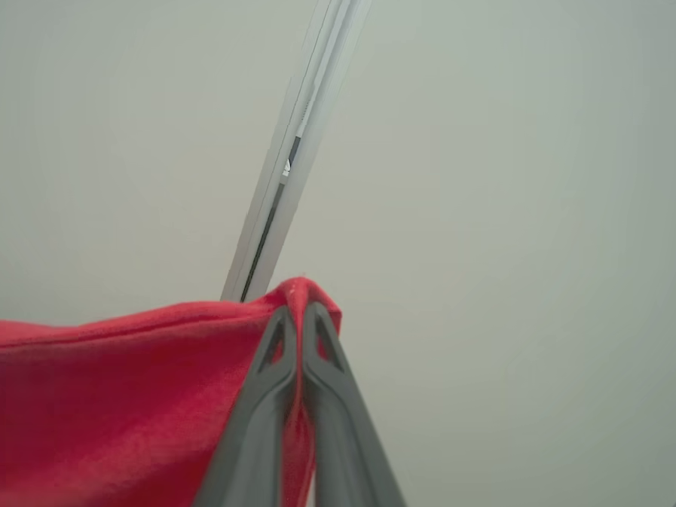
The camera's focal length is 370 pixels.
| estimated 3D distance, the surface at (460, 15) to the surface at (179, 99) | 46.9 cm |
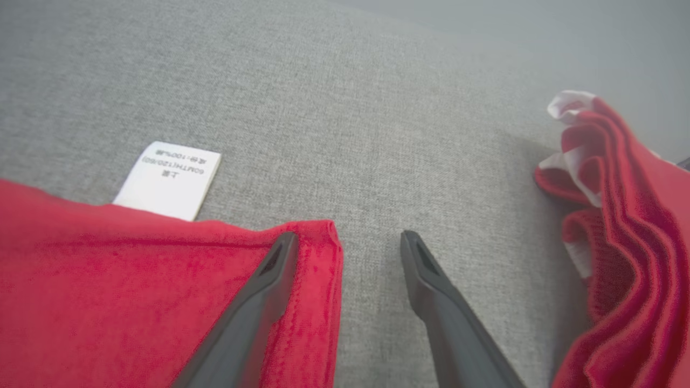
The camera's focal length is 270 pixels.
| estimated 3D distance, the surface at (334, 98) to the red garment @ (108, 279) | 11.7 cm |
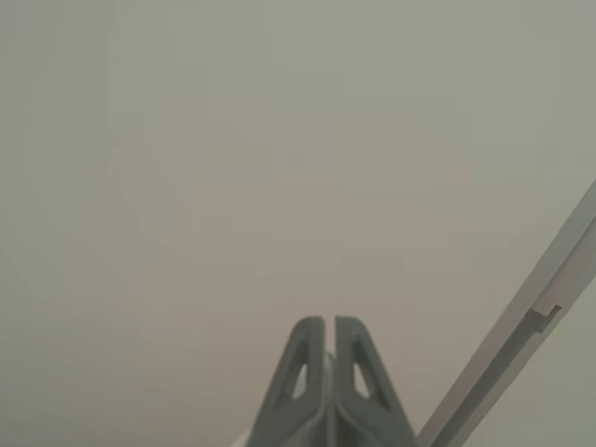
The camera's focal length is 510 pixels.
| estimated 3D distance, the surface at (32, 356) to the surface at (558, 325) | 47.9 cm |
